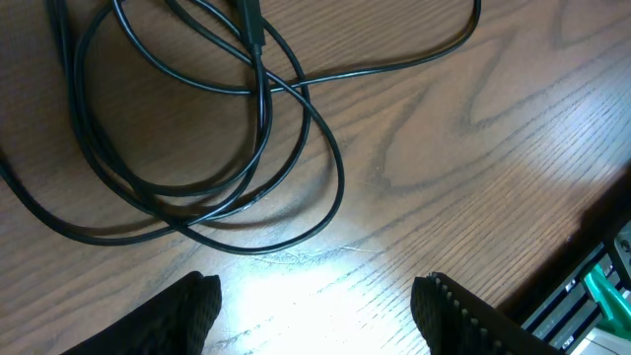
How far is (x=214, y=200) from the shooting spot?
0.691 ft

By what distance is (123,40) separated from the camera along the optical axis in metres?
0.196

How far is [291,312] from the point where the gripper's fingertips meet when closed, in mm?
145

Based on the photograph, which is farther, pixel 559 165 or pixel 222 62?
pixel 559 165

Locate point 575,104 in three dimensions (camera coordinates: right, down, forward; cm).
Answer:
(25.5, -7.3, 31.4)

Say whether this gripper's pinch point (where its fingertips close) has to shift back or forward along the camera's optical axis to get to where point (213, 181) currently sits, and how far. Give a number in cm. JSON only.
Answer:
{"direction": "forward", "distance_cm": 11.6}

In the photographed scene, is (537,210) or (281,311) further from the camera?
(537,210)

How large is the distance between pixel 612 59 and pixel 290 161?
0.361m

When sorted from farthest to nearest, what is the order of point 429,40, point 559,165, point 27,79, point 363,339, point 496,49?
point 559,165, point 496,49, point 429,40, point 363,339, point 27,79

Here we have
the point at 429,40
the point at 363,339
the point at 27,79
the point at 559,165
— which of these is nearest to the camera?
the point at 27,79

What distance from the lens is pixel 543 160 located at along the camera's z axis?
11.82 inches

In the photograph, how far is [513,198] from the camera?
0.945 ft

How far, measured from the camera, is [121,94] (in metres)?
0.195

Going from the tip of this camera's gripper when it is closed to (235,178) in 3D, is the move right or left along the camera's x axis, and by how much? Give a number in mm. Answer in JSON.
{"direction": "left", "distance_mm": 54}

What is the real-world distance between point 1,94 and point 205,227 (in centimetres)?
13.4

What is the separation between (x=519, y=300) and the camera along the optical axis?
0.944 feet

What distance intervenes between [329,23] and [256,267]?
18.4 centimetres

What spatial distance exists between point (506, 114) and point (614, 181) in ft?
0.519

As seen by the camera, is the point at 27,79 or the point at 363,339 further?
the point at 363,339

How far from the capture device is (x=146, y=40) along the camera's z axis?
199mm

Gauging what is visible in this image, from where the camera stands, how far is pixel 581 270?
28.7 centimetres

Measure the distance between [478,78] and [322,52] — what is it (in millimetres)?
143

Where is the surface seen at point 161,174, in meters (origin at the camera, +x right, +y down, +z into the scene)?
(-0.099, -0.003, 0.201)

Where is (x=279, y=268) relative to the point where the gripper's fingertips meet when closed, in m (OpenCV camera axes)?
(-0.026, 0.029, 0.128)

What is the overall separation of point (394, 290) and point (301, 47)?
0.197 meters

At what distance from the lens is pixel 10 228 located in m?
0.178

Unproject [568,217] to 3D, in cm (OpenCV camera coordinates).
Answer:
(24.4, 3.8, 30.9)
